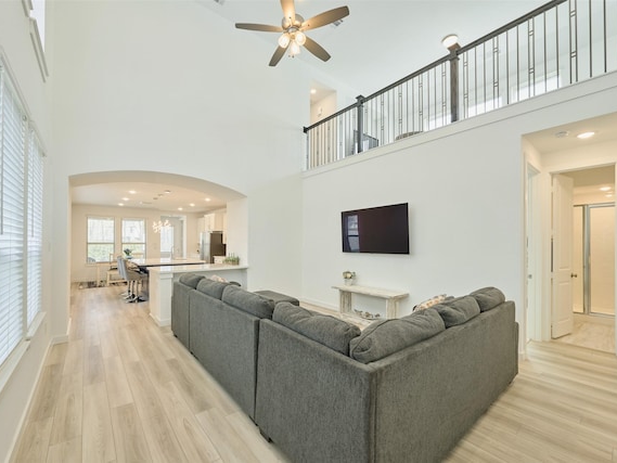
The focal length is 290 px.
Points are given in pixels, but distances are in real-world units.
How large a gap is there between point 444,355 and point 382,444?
2.24 ft

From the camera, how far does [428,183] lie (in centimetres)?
401

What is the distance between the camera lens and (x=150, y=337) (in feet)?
12.5

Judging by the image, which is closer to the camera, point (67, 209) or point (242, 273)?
point (67, 209)

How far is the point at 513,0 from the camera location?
475cm

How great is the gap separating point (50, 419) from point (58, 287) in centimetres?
217

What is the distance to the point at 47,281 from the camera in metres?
3.27

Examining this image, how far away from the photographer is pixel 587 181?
194 inches

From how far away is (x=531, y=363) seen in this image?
10.5ft

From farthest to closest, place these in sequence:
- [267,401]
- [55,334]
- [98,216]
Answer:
1. [98,216]
2. [55,334]
3. [267,401]

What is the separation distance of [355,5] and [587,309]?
256 inches

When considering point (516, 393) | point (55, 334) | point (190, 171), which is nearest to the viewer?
point (516, 393)

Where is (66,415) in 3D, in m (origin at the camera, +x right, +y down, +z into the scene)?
(-1.85, 1.41, 2.14)

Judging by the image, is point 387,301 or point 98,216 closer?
point 387,301

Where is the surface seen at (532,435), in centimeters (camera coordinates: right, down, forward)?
(153, 140, 203)

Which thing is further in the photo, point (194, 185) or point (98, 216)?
point (98, 216)

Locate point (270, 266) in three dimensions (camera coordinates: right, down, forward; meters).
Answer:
(-0.77, 0.69, 5.72)

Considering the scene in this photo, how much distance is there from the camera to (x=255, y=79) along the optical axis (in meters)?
5.65

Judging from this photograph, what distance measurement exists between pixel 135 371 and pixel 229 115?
4306 mm

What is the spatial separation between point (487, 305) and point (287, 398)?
1809 mm

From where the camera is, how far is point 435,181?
3.94m

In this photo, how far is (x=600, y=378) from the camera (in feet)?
9.32

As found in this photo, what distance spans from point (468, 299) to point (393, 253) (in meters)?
2.08
